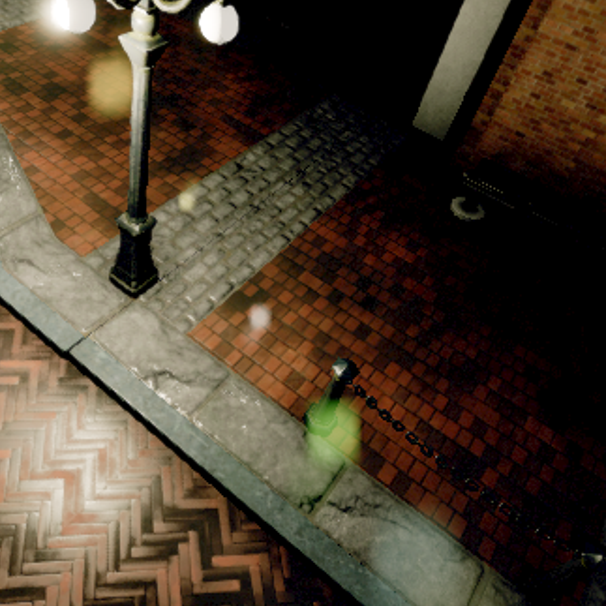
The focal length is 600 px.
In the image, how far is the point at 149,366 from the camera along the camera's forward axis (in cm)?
536

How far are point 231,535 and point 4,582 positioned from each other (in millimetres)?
1663

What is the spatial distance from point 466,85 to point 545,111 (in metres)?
1.39

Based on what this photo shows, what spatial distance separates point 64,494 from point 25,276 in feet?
7.24

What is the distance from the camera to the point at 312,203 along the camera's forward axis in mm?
7373

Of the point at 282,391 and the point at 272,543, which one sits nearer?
the point at 272,543

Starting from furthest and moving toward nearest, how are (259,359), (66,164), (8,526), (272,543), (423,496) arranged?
(66,164) → (259,359) → (423,496) → (272,543) → (8,526)

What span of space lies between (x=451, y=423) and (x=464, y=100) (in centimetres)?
500

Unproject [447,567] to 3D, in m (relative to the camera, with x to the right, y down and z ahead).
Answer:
(1.04, 1.97, 4.94)

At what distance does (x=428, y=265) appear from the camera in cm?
716

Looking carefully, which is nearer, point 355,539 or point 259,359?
point 355,539

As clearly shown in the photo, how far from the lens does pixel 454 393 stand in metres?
6.06

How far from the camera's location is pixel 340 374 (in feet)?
15.7

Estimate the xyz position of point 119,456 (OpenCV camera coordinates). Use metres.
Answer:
(-1.54, 1.26, 4.92)

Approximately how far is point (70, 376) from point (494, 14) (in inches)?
265

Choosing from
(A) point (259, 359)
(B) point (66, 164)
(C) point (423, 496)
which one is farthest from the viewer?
(B) point (66, 164)

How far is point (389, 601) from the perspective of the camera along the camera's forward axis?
15.3ft

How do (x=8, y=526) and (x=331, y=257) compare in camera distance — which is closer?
(x=8, y=526)

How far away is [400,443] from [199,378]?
6.06 feet

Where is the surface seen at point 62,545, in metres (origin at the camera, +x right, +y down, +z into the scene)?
(-1.79, 1.77, 4.39)

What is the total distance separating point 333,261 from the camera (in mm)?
6831

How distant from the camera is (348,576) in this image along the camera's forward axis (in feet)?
15.3

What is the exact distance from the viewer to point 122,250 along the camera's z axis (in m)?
5.52
